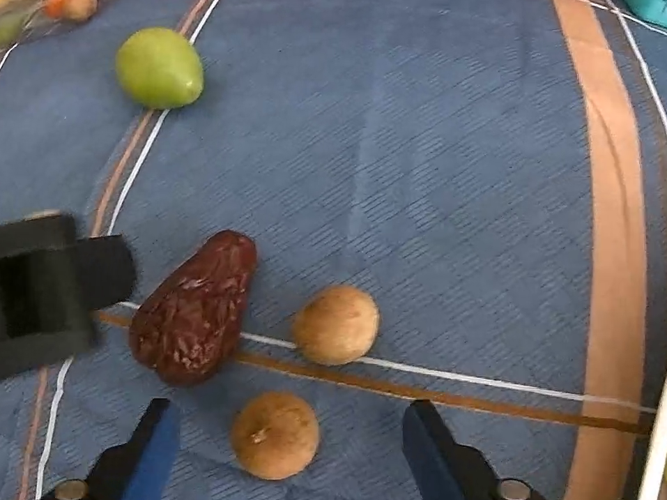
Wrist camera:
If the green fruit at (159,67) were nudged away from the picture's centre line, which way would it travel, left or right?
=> left
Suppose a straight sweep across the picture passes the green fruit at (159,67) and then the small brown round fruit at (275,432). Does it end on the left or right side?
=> right
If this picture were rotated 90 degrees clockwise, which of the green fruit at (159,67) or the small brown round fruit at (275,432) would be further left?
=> the small brown round fruit
